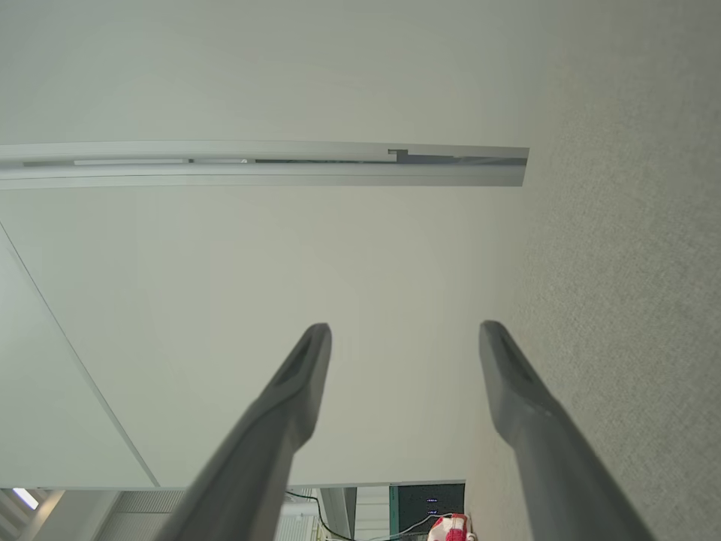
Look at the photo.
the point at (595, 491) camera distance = 5.3 centimeters
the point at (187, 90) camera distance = 65.1 centimeters
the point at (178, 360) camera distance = 89.2 centimeters
